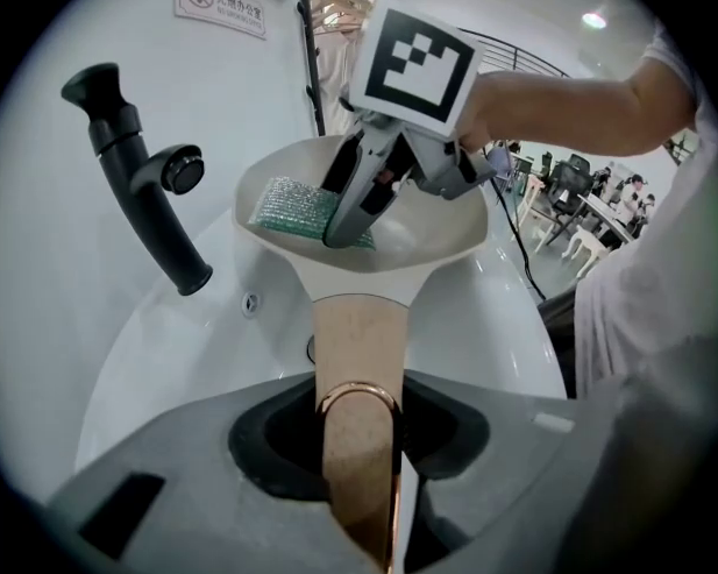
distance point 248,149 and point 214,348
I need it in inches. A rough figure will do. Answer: 15 in.
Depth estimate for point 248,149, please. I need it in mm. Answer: 270 mm.
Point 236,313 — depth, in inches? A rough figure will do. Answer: 6 in.
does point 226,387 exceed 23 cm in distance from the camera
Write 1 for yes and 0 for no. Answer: 0
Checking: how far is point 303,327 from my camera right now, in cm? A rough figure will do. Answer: 23 cm.
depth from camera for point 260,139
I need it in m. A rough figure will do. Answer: 0.29 m.
